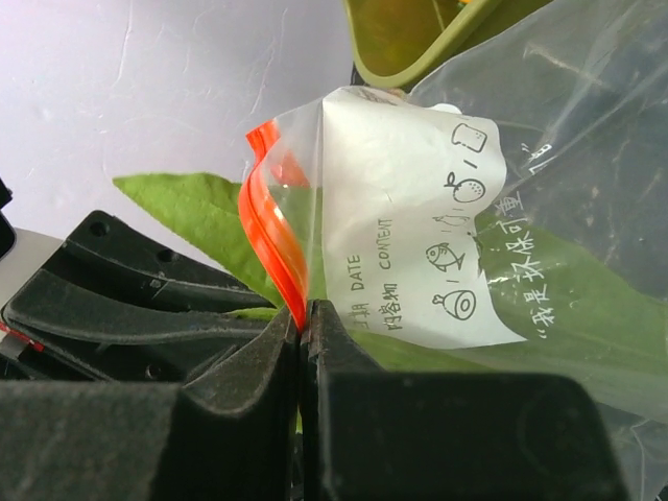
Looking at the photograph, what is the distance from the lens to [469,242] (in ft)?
0.53

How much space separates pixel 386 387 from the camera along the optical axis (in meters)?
0.03

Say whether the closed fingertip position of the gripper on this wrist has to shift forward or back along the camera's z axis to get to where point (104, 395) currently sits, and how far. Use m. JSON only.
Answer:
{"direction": "back", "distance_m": 0.115}

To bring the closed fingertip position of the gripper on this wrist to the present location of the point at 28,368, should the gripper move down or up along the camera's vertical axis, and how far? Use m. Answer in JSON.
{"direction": "down", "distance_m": 0.030}

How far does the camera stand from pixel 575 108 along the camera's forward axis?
32.3 cm

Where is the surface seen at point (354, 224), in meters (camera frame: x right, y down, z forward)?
(0.007, -0.009, 0.153)

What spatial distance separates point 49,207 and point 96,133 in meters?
0.12

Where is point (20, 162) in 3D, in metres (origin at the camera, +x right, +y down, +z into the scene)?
(-0.406, -0.114, 0.577)

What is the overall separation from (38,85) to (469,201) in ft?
2.03

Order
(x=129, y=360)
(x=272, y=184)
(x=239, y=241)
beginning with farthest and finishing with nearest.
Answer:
(x=129, y=360) → (x=239, y=241) → (x=272, y=184)

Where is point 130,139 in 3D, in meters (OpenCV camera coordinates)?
(-0.284, -0.155, 0.628)

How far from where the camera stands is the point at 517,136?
34.0 cm

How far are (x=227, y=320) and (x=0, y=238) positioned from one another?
0.360 feet

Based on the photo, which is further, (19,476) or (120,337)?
(120,337)

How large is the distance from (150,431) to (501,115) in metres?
0.36

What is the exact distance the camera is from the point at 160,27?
2.006 feet

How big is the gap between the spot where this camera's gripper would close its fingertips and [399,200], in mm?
48

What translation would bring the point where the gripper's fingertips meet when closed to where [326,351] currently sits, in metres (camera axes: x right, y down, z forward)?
(0.008, 0.003, -0.052)

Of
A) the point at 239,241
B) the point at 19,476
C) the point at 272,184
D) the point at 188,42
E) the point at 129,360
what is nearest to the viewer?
the point at 19,476

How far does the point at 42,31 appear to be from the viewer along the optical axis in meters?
0.56

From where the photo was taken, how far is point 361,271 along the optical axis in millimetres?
155

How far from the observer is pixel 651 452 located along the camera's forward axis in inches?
11.65

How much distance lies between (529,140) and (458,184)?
0.22 m

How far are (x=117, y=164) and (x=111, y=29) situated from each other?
17.4 cm

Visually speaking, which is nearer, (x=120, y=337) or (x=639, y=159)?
(x=120, y=337)

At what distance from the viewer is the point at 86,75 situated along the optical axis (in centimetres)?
58.7

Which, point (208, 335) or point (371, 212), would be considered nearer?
point (371, 212)
